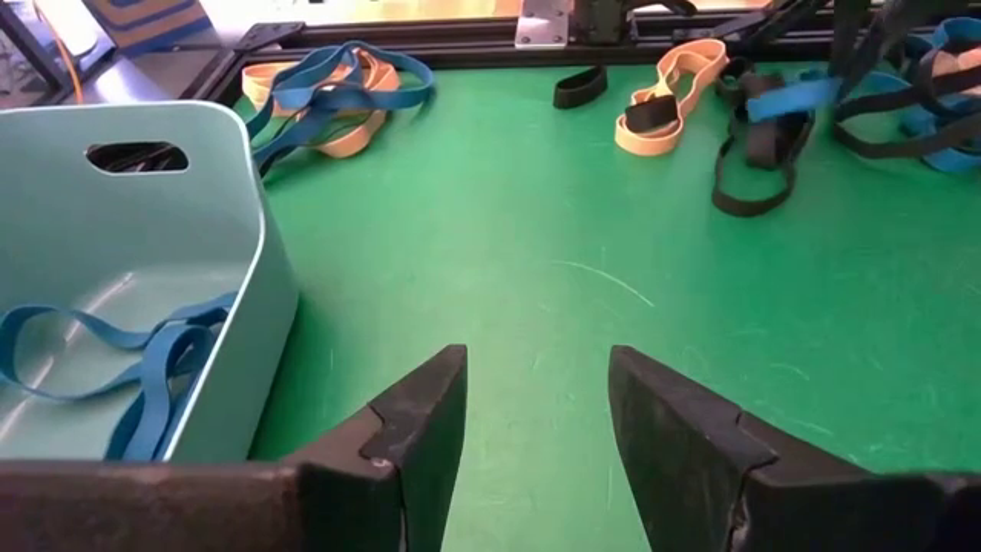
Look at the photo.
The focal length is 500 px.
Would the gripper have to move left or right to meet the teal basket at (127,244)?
Left for the teal basket.

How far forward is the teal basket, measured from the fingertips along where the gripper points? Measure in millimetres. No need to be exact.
Looks like 209 mm.

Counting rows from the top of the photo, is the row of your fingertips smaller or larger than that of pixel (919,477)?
The row number is smaller for the fingertips.

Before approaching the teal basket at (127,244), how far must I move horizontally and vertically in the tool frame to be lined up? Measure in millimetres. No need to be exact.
It's 248 mm left and 31 mm down.

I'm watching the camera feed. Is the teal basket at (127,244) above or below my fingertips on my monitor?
The teal basket at (127,244) appears above the fingertips in the photo.

